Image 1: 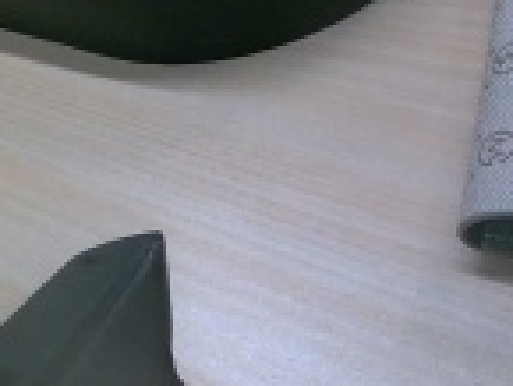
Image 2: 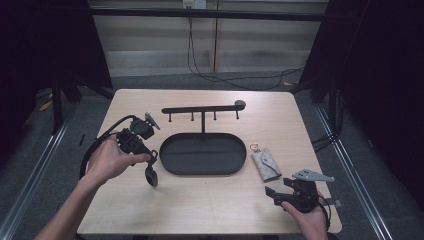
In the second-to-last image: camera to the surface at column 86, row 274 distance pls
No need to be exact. 9 cm
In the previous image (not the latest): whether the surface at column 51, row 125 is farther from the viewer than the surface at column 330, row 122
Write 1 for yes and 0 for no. 1
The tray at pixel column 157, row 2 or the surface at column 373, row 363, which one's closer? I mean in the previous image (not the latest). The surface at column 373, row 363
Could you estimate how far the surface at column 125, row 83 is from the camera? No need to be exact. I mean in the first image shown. 23 cm
